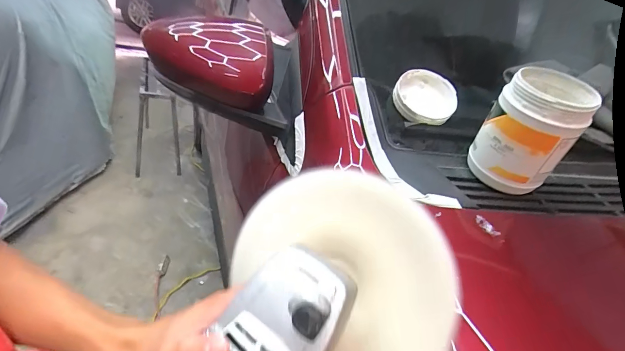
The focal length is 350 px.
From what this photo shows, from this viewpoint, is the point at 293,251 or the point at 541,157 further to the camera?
the point at 541,157

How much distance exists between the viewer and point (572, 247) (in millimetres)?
556

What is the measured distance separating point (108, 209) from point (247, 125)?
149.7 cm

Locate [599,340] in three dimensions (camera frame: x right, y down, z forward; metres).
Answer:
(0.469, 0.270, 0.575)

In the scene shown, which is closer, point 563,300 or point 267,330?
point 267,330

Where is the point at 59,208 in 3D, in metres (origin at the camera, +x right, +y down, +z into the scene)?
(-1.191, 0.154, 1.654)

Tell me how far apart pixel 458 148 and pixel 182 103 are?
2463mm

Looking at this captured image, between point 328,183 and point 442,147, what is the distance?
10.07 inches

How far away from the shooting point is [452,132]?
53.9 cm

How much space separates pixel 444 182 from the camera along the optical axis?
480mm

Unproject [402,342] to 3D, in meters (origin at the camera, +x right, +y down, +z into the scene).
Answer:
(0.082, 0.151, 0.318)

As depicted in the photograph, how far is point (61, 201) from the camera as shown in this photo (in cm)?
171.3

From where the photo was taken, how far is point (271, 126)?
24.31 inches

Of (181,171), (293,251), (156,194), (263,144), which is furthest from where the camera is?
(181,171)

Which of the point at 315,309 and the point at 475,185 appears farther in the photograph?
the point at 475,185

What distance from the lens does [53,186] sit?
1.645m

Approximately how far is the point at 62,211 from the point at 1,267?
5.420 ft

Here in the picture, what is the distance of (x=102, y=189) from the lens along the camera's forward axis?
1.851 meters

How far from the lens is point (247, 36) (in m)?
0.618

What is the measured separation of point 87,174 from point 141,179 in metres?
0.268

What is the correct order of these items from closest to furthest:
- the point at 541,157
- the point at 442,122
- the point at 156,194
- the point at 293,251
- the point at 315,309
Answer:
the point at 315,309 < the point at 293,251 < the point at 541,157 < the point at 442,122 < the point at 156,194

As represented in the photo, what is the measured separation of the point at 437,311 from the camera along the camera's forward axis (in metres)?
0.324

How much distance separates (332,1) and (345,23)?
0.114 metres
